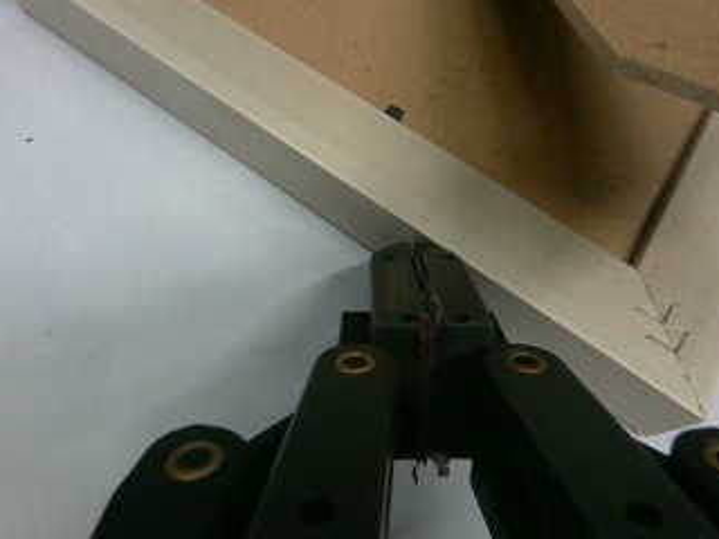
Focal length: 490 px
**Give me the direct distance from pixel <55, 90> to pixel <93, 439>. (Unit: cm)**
11.0

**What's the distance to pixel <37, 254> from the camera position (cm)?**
12.9

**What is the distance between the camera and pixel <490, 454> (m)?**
0.073

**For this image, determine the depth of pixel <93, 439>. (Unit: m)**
0.112

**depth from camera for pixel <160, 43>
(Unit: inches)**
5.6

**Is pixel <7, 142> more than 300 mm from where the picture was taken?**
No.

